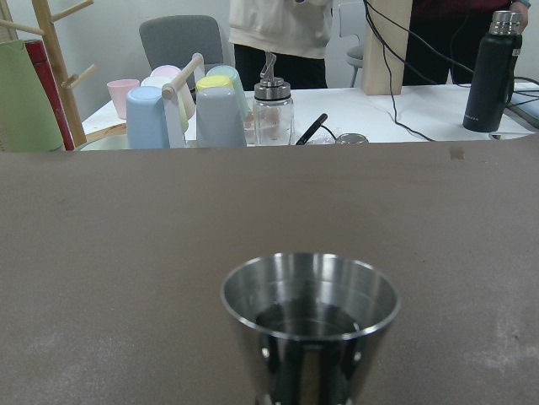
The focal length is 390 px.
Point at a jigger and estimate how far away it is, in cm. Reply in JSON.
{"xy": [313, 314], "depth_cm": 22.5}
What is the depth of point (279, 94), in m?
0.535
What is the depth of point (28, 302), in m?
0.279
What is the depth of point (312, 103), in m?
1.026
